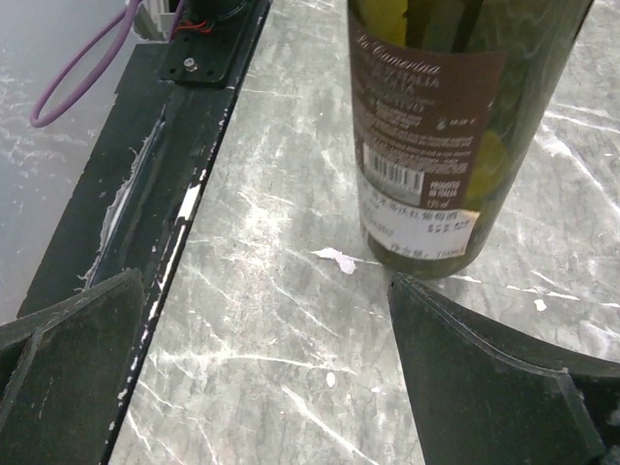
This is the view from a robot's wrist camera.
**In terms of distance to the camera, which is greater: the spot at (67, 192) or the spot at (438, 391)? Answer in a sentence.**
The farther one is the spot at (67, 192).

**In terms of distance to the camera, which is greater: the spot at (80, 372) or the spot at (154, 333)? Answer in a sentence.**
The farther one is the spot at (154, 333).

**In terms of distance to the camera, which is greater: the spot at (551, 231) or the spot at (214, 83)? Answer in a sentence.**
The farther one is the spot at (214, 83).

